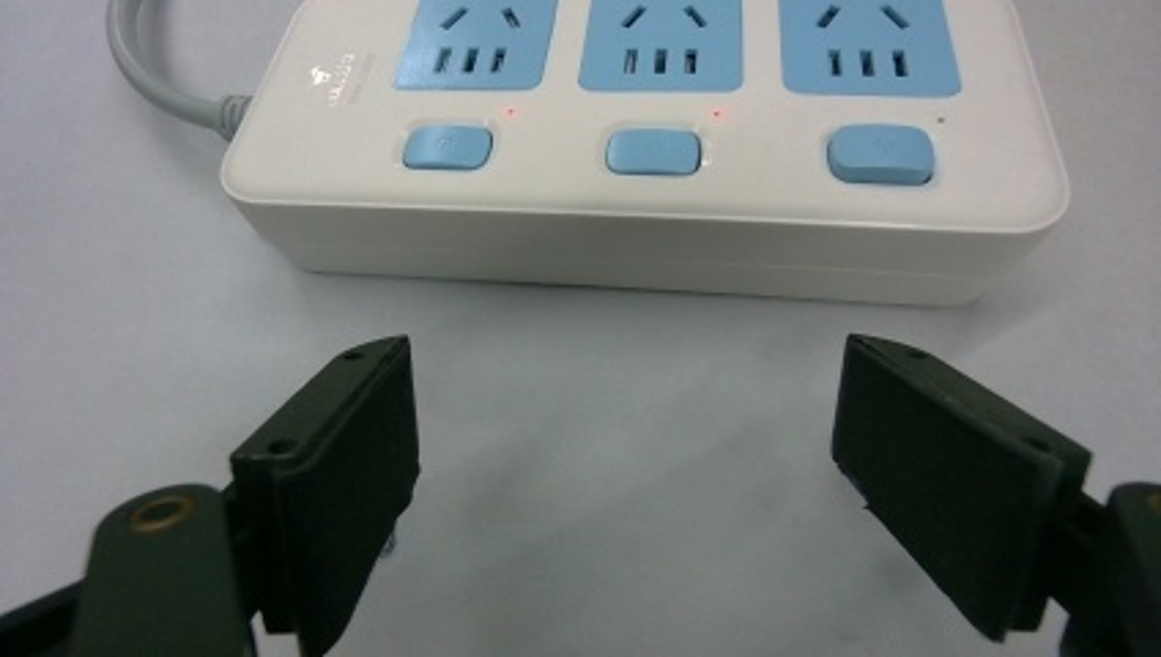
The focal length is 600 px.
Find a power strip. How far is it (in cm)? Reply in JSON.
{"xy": [644, 140], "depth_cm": 11.8}
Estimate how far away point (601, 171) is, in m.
0.116
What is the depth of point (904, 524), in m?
0.083
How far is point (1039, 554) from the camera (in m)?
0.066
